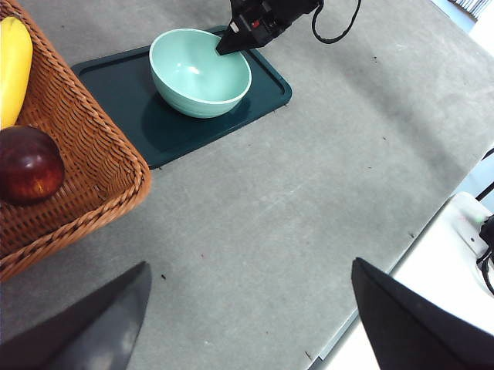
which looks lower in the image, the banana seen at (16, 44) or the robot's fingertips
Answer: the robot's fingertips
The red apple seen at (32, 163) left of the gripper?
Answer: yes
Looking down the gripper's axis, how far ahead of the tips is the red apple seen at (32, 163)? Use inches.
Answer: 6.5 in
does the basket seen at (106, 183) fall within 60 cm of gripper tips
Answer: yes
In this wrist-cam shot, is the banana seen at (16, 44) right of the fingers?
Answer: no
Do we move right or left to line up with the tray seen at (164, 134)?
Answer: left
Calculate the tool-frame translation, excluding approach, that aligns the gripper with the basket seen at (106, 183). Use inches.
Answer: left: 5.6 in; down: 1.8 in
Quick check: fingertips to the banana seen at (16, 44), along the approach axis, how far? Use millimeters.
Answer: 248 mm
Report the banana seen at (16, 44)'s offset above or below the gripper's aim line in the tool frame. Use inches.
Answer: up: 3.2 in
